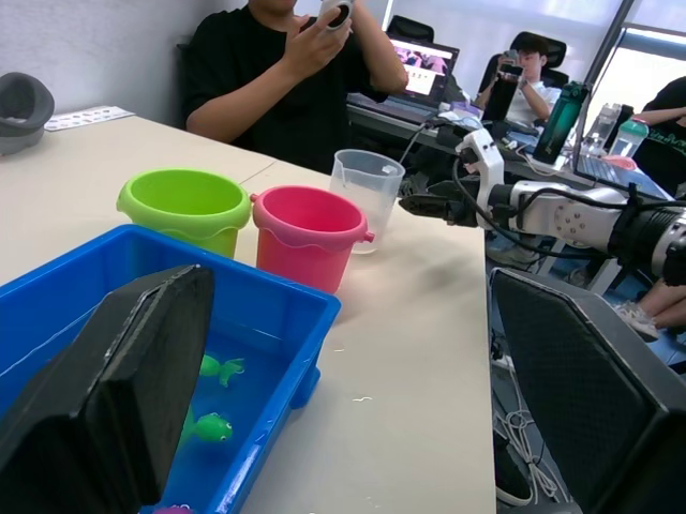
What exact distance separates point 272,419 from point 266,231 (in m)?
0.194

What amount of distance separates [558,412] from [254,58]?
0.986 m

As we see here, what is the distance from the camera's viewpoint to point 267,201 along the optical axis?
0.408 meters

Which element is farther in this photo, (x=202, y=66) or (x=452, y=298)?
(x=202, y=66)

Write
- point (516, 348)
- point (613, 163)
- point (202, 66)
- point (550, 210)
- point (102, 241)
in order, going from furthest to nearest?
point (613, 163), point (202, 66), point (550, 210), point (102, 241), point (516, 348)

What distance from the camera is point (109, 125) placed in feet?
2.490

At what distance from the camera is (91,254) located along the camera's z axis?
302mm

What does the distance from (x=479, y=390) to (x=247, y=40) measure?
854mm

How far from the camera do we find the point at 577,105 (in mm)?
1061

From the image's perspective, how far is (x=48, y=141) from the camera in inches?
25.70

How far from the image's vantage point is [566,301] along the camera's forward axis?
7.2 centimetres

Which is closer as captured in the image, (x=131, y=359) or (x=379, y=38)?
(x=131, y=359)

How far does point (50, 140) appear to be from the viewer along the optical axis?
0.660 meters

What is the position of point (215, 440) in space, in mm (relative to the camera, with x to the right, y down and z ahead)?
(-78, 115, 262)

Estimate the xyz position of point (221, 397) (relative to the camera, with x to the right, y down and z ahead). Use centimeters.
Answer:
(-8.5, 10.0, 29.7)

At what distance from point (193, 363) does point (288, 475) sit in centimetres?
22.0

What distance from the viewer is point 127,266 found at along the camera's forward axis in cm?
33.7

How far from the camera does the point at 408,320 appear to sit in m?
0.454

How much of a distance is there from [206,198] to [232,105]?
49.5 cm

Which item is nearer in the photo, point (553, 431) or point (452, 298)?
point (553, 431)

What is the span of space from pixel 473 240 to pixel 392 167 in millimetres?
216

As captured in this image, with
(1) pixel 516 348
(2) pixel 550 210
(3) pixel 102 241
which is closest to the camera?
(1) pixel 516 348

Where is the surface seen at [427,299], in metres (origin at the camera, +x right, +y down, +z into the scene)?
(0.100, 0.051, 0.496)
